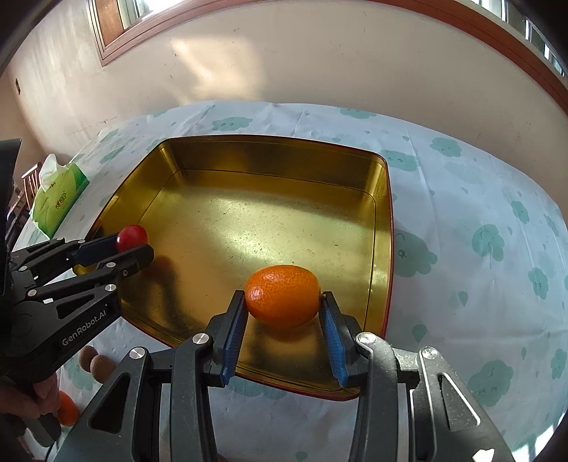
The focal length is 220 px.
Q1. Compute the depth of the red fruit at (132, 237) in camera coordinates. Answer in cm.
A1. 14.8 cm.

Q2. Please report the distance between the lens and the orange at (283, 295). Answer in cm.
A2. 10.0 cm.

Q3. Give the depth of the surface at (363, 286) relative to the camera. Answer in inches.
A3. 6.0 in.

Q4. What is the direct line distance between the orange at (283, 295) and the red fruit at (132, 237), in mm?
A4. 134 mm.

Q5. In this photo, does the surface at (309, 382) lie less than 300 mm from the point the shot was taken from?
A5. Yes.

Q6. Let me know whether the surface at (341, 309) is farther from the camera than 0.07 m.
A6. Yes.

